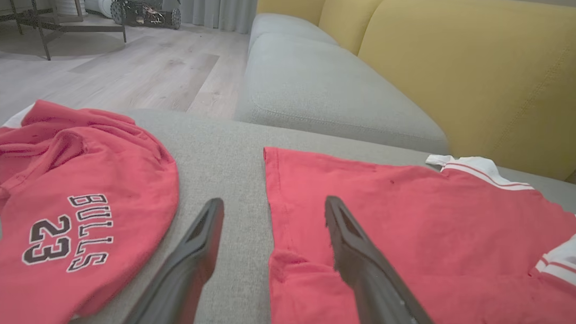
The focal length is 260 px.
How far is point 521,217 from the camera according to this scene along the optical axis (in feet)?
1.083

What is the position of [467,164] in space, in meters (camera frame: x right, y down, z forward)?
(0.267, 0.004, 0.397)

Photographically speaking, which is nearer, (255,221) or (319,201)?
(255,221)

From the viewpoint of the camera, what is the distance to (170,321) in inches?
2.25

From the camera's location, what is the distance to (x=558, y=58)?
55.5 centimetres

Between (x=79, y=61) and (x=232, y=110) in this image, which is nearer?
(x=232, y=110)

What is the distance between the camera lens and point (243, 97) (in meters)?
0.699

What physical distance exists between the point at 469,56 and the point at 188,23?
3433 millimetres

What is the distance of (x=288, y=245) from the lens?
0.736 feet

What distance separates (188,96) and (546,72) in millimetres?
1390

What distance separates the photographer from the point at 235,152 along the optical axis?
1.135 ft

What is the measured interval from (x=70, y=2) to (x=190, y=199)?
128.77 inches

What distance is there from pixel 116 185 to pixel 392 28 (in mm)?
1337

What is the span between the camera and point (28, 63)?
4.480ft

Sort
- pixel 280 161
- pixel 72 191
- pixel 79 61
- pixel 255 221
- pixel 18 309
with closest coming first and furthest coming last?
pixel 18 309 < pixel 72 191 < pixel 255 221 < pixel 280 161 < pixel 79 61

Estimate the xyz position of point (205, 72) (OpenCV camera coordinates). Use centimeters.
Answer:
(-57.3, -62.1, 181.3)

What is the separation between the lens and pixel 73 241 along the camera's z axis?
17.0cm

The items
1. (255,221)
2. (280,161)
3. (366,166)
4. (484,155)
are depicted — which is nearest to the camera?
(255,221)

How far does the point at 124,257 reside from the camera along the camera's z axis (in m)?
0.172

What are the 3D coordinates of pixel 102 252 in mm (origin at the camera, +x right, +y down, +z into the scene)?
(-133, 64, 170)

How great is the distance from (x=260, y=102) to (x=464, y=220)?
1.578ft

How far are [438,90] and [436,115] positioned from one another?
0.272 feet

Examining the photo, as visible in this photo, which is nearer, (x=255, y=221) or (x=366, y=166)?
(x=255, y=221)
